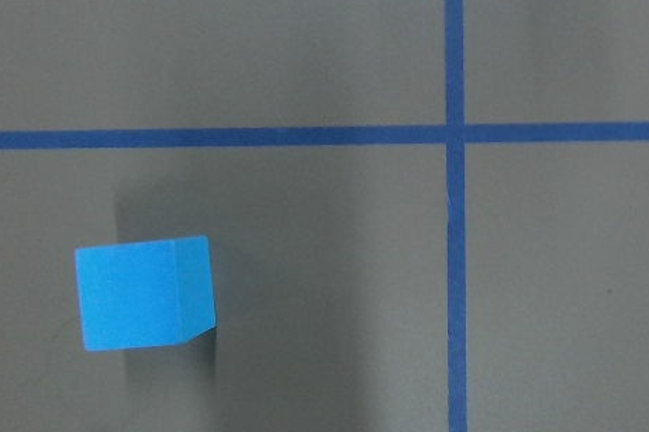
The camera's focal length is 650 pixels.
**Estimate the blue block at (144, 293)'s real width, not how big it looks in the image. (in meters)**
0.065 meters or so.

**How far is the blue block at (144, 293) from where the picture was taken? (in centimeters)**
Close to 31.1 centimeters.

